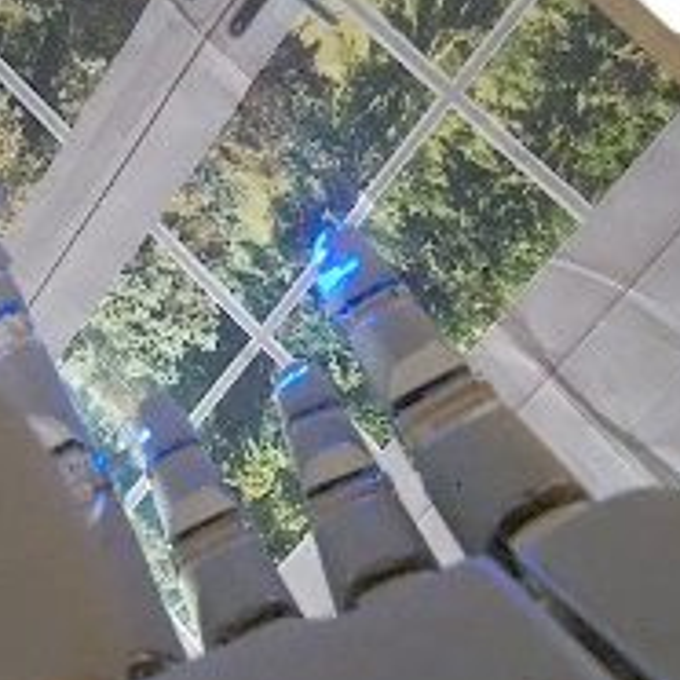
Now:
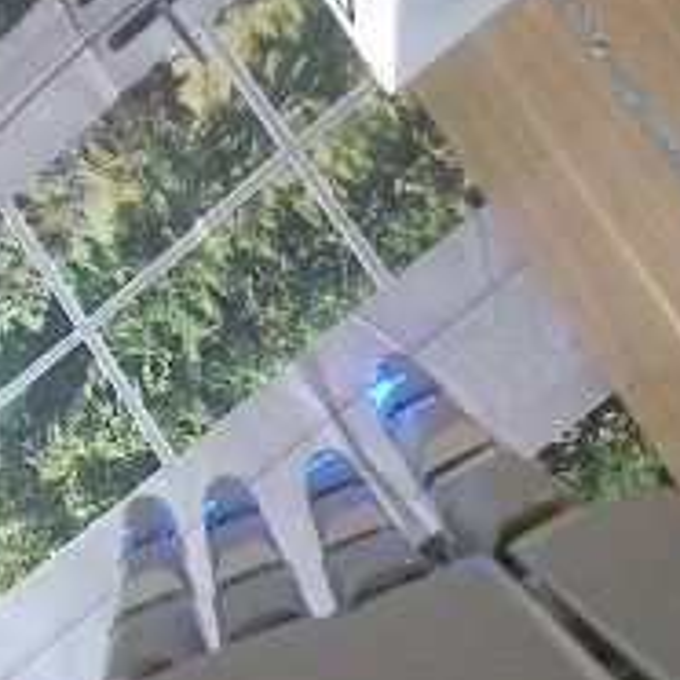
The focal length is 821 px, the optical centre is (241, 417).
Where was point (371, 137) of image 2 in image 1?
[539, 55]
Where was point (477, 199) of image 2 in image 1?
[678, 93]
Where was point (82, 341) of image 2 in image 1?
[260, 350]
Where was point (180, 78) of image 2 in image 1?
[313, 47]
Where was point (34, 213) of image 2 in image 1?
[186, 229]
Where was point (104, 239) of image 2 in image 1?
[262, 239]
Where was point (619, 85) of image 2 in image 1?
out of view
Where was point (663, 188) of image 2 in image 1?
out of view
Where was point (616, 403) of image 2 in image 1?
out of view
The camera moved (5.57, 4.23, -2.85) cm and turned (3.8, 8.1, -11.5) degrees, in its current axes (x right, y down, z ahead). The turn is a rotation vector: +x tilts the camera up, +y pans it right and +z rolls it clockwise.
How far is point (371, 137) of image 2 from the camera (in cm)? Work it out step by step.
Same point in image 1: (539, 55)
Lens distortion: small, but non-square pixels can throw off triangulation
Depth ≈ 57.9 cm
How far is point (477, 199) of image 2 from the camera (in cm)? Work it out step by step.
Same point in image 1: (678, 93)
Lens distortion: small, but non-square pixels can throw off triangulation
Depth ≈ 56.5 cm
